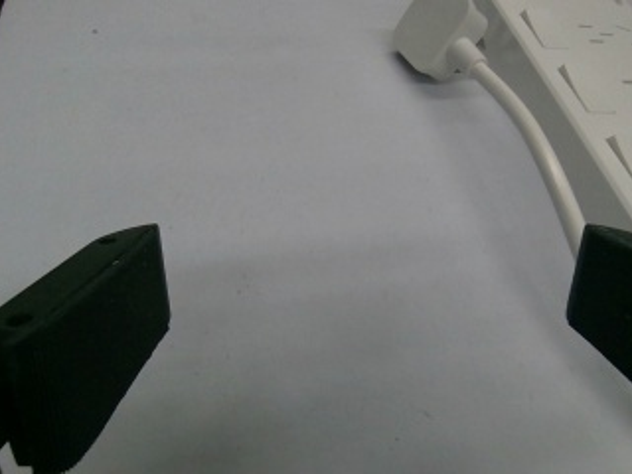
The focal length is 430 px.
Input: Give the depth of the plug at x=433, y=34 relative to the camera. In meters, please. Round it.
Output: Estimated at 0.19 meters.
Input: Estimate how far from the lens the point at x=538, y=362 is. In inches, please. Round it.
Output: The camera is 5 inches from the point at x=538, y=362.
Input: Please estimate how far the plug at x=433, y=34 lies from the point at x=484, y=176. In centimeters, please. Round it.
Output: I get 7 centimeters.
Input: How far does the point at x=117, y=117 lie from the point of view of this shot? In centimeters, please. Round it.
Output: Estimated at 17 centimeters.
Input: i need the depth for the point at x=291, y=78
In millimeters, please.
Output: Looks like 197 millimeters.
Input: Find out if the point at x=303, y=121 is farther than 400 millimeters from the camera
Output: no
